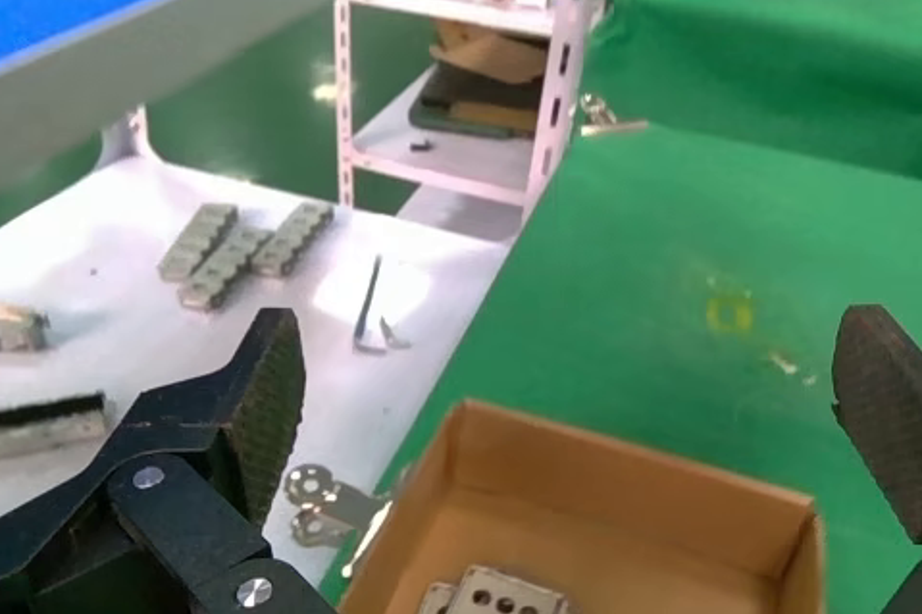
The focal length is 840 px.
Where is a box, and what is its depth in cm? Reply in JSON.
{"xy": [672, 545], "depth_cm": 42.8}
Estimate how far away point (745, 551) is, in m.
0.416
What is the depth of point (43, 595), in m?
0.095
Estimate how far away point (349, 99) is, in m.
1.647
